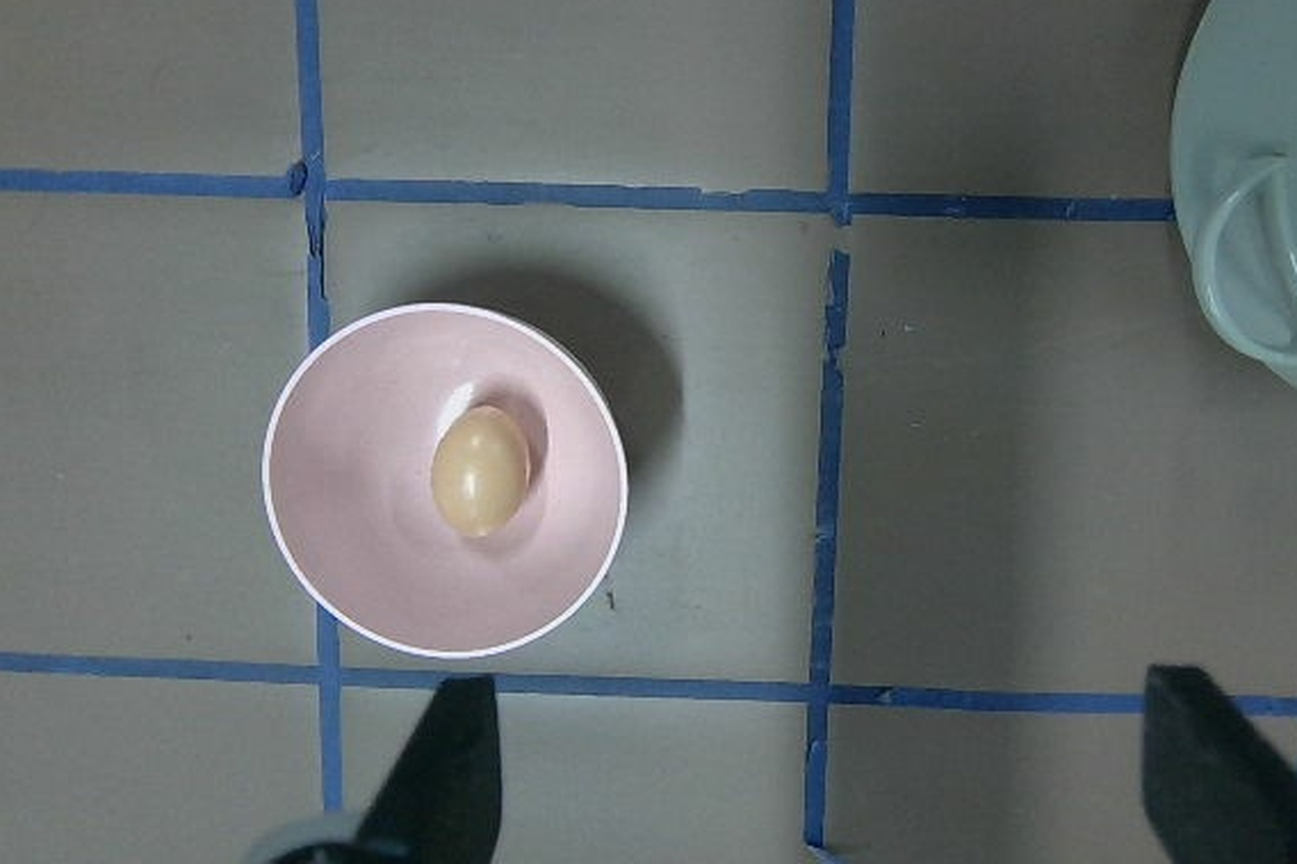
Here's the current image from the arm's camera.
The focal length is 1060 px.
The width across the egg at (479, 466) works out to 49 millimeters.
